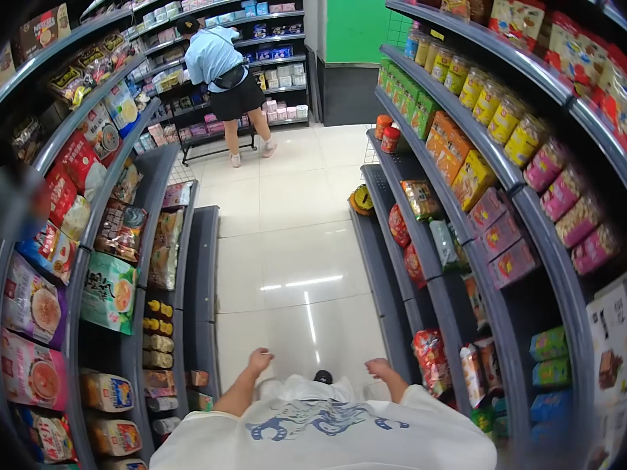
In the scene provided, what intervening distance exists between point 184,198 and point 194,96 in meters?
1.619

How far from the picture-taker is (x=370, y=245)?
1628 millimetres

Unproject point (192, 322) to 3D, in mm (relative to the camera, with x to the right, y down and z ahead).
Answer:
(-745, 531, 1273)

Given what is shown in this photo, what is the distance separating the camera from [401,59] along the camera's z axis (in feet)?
2.404

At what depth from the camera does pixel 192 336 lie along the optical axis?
1.239 meters

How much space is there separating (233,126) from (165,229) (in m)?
1.176

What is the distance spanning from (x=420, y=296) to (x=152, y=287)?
1420mm

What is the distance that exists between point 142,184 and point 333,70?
77.46 inches

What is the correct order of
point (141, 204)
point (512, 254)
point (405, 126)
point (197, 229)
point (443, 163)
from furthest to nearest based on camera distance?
1. point (197, 229)
2. point (141, 204)
3. point (405, 126)
4. point (443, 163)
5. point (512, 254)

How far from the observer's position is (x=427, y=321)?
100.5 cm

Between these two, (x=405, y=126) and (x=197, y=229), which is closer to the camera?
(x=405, y=126)

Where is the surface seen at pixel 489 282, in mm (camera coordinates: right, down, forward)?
(467, 127, 510)

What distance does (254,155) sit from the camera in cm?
236.1

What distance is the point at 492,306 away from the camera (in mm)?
488

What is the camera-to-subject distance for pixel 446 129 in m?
0.606

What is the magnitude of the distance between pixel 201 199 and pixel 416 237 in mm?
1912

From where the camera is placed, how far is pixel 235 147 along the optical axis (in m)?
2.148

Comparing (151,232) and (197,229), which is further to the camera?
(197,229)

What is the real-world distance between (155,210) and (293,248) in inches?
40.58

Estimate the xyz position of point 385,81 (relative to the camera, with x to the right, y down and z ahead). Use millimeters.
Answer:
(332, -723, 931)

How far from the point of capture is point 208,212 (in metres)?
1.765

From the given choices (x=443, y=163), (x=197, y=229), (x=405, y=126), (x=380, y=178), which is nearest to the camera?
(x=443, y=163)
